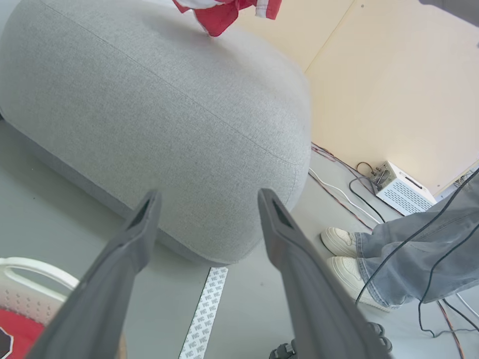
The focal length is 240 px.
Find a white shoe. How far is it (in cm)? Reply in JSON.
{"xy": [338, 241], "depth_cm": 76.4}
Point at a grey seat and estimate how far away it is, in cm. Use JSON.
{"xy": [149, 105], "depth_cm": 34.1}
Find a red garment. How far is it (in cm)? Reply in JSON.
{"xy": [216, 18], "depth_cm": 41.3}
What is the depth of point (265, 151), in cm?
34.6
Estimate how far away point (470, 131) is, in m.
1.178
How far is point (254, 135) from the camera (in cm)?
34.8
